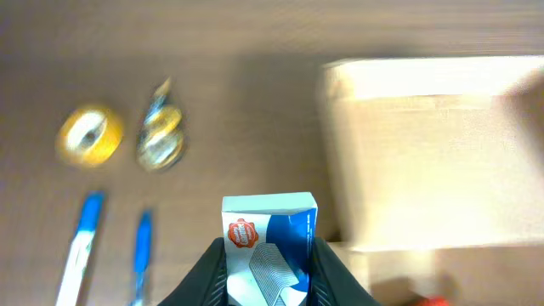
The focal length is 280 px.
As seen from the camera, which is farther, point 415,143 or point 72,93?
point 72,93

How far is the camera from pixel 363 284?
0.278 meters

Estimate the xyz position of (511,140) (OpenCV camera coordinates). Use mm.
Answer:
(202, -11, 230)

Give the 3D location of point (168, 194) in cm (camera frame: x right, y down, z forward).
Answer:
(-11.1, 4.3, 29.5)

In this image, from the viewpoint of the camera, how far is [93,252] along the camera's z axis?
10.97 inches

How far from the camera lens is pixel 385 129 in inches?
9.23

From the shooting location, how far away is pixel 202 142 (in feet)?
1.018

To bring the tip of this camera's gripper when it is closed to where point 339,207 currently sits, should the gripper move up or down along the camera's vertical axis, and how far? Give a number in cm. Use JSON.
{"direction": "down", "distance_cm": 2.4}

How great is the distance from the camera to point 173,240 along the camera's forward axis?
284mm

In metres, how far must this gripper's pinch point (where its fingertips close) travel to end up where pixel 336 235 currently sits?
0.212

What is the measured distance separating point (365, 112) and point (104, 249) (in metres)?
0.288

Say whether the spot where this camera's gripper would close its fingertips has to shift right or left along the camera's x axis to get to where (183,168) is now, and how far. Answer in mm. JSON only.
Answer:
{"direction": "left", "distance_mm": 97}

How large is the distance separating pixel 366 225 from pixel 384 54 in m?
0.242

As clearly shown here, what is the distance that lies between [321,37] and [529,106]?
223 mm

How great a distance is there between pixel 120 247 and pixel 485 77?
386mm

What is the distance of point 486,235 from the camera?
195 mm

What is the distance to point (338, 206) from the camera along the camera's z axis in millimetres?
297

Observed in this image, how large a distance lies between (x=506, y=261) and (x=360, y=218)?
0.214 meters

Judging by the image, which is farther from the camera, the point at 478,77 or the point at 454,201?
the point at 478,77

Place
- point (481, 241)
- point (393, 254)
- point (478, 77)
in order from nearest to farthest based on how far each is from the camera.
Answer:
1. point (481, 241)
2. point (478, 77)
3. point (393, 254)

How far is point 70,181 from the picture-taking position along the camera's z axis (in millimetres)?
296

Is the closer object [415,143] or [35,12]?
[415,143]

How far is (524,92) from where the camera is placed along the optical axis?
249 mm

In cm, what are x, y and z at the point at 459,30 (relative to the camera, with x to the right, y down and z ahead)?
(24.4, -16.1, 35.6)

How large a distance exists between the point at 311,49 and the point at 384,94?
0.133m

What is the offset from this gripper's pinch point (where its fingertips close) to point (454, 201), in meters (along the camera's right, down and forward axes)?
(0.138, 0.002, 0.110)

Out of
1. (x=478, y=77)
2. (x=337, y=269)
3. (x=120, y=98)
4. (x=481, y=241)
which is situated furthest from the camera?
(x=120, y=98)
